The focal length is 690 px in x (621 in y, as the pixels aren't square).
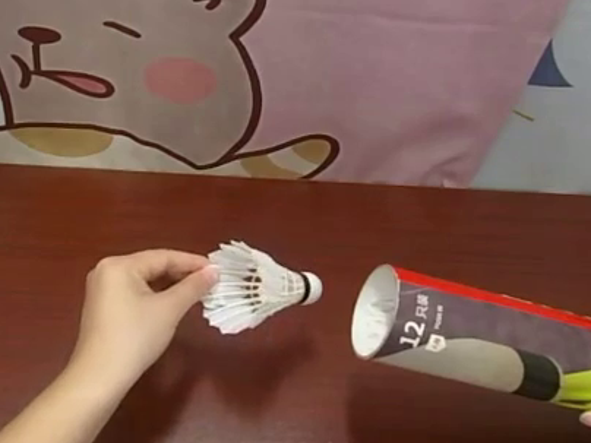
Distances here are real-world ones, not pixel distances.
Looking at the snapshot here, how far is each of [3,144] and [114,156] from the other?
11.4cm

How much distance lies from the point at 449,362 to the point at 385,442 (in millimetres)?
130

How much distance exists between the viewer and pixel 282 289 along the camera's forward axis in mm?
465

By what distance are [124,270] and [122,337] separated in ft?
0.155

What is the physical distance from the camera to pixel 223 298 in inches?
19.11

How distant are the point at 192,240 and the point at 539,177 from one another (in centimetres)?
37.3

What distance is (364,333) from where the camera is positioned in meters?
0.459

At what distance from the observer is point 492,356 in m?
0.418

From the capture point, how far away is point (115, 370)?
41.1 cm

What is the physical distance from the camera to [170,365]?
0.542m

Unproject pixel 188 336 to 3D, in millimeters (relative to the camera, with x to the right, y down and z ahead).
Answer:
(-90, 105, 569)

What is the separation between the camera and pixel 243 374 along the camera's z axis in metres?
0.542

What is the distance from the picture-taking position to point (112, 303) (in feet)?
1.387

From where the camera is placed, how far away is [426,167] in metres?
0.720

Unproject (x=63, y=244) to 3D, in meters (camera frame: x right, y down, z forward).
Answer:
(-0.216, 0.023, 0.622)

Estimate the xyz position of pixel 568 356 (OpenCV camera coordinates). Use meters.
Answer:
(0.163, 0.090, 0.432)

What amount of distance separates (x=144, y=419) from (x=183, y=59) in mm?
338
